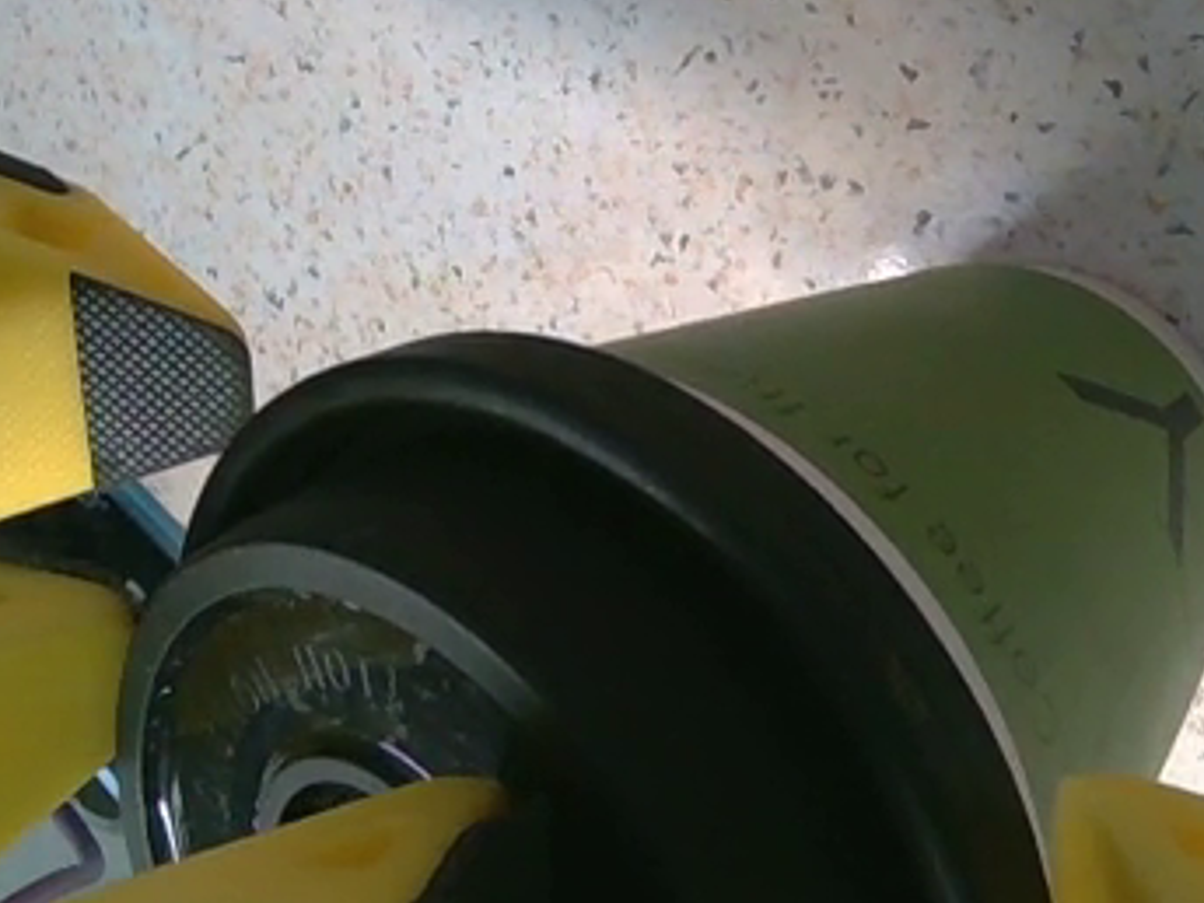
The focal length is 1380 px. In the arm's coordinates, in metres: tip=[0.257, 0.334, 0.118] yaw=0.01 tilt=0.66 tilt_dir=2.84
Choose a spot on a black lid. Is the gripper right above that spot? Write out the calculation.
Black lid: pixel (680, 635)
Spot straight below the gripper: (774, 841)
Gap right in the image ≈ -0.005 m
Gap up in the image ≈ 0.016 m
Image right, in the arm's axes = (cos(yaw), sin(yaw)) = (cos(0.01), sin(0.01)) = (1.000, 0.010)
Image up, in the arm's axes = (-sin(yaw), cos(yaw)) = (-0.010, 1.000)
Move = gap right · image right + gap up · image up = -0.005 · (1.000, 0.010) + 0.016 · (-0.010, 1.000) = (-0.005, 0.016) m
Target = tip + move = (0.257, 0.334) + (-0.005, 0.016) = (0.252, 0.350) m
Length of the move = √((-0.005)² + 0.016²) = 0.017 m
Lined up (within 0.02 m)? 0.017 < 0.02, so yes
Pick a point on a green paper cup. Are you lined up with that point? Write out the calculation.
Green paper cup: pixel (1048, 495)
Spot straight below the gripper: (774, 841)
Gap right in the image ≈ 0.000 m
Gap up in the image ≈ 0.012 m
Image right, in the arm's axes = (cos(yaw), sin(yaw)) = (cos(0.01), sin(0.01)) = (1.000, 0.010)
Image up, in the arm's axes = (-sin(yaw), cos(yaw)) = (-0.010, 1.000)
Move = gap right · image right + gap up · image up = 0.000 · (1.000, 0.010) + 0.012 · (-0.010, 1.000) = (0.000, 0.012) m
Target = tip + move = (0.257, 0.334) + (0.000, 0.012) = (0.257, 0.346) m
Length of the move = √(0.000² + 0.012²) = 0.012 m
Lined up (within 0.02 m)? 0.012 < 0.02, so yes
